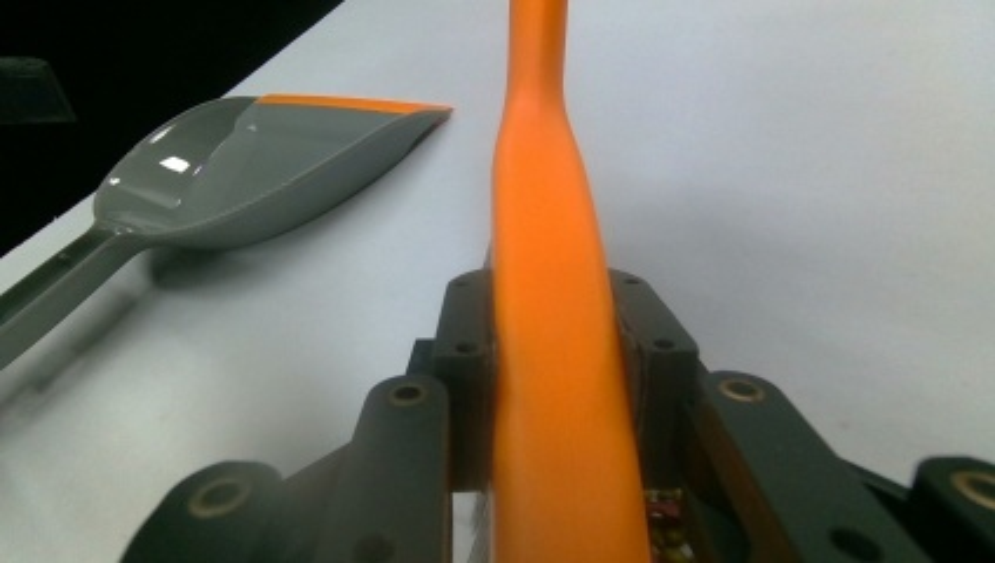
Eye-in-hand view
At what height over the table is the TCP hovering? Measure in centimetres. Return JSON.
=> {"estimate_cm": 4.7}
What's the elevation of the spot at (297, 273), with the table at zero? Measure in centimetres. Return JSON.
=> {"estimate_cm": 0.0}
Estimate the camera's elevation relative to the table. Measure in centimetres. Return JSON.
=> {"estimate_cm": 13.4}
